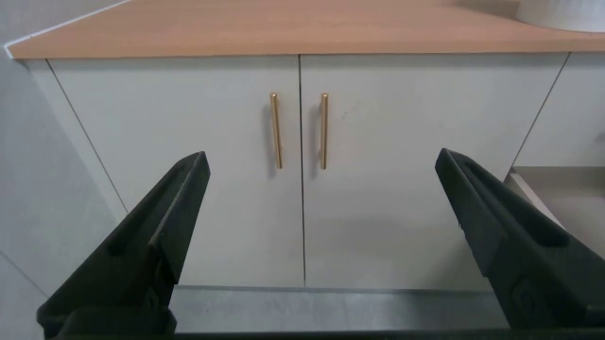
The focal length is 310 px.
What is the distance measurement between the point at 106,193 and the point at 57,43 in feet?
1.053

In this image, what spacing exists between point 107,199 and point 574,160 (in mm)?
975

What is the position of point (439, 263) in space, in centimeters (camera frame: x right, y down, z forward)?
(36.4, 23.5, 80.7)

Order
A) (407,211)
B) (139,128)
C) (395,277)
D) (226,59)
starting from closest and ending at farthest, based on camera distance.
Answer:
(226,59) → (139,128) → (407,211) → (395,277)

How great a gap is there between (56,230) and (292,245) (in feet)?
1.607

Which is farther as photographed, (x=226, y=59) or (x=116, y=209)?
(x=116, y=209)

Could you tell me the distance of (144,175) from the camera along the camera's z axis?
63.9 cm

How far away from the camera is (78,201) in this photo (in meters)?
0.621

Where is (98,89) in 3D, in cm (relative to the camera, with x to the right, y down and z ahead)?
(-34.4, -14.5, 51.9)

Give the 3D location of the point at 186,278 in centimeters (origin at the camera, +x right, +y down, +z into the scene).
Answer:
(-33.4, 30.3, 89.3)

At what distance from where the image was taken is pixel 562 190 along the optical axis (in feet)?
2.083

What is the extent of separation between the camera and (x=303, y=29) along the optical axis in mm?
516

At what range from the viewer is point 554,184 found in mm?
624

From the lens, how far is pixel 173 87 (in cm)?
51.0

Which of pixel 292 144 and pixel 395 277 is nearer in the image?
pixel 292 144

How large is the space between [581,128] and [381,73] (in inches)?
15.22

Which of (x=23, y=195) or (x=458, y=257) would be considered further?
(x=458, y=257)

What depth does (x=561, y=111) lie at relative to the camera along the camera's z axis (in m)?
0.518

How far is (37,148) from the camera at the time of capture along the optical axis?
52.5 centimetres

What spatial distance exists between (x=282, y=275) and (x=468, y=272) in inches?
20.13

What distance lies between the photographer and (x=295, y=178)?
631mm

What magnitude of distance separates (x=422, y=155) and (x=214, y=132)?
1.285 ft

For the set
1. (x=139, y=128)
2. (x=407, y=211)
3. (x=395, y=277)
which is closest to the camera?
(x=139, y=128)
